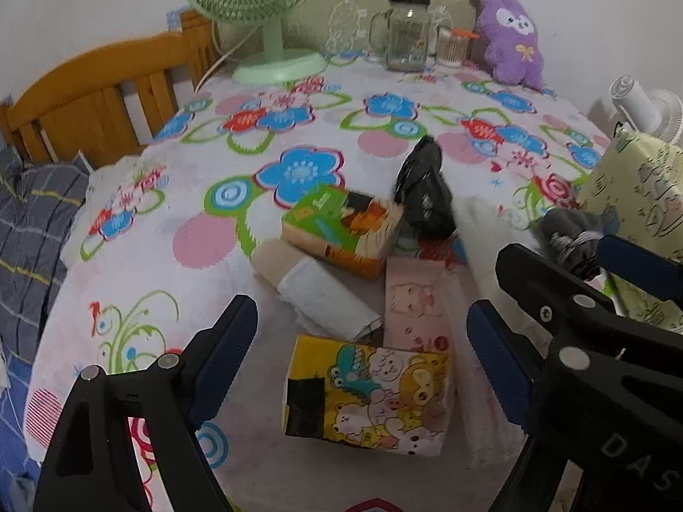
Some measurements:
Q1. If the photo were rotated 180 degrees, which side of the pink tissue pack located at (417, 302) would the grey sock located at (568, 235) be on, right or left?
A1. Left

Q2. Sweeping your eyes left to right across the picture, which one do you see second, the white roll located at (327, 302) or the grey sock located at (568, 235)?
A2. The grey sock

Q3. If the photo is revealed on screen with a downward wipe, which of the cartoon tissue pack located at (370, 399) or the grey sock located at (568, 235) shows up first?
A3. The grey sock

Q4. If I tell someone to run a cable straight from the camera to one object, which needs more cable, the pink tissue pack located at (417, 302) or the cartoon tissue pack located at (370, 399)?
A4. The pink tissue pack

